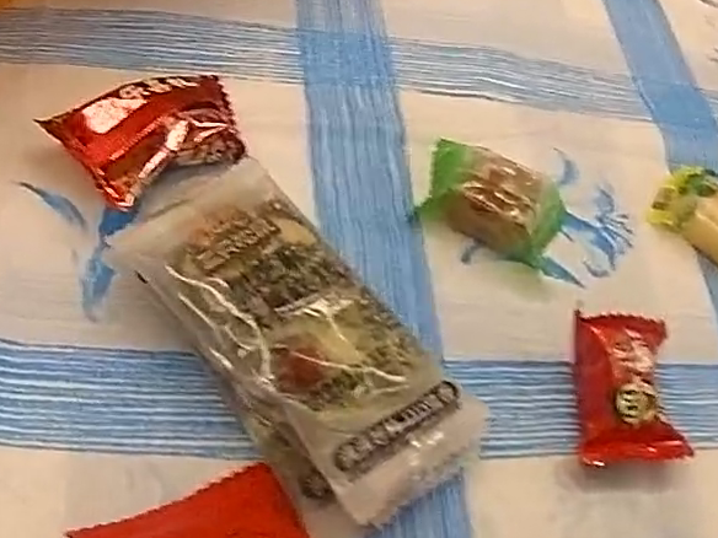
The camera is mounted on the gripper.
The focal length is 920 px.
distance camera the green-wrapped snack at (488, 199)

0.23m

How wide must the gripper open to fit around the green-wrapped snack at (488, 199)?

0.02m

Let me know the length of the green-wrapped snack at (488, 199).

0.04m

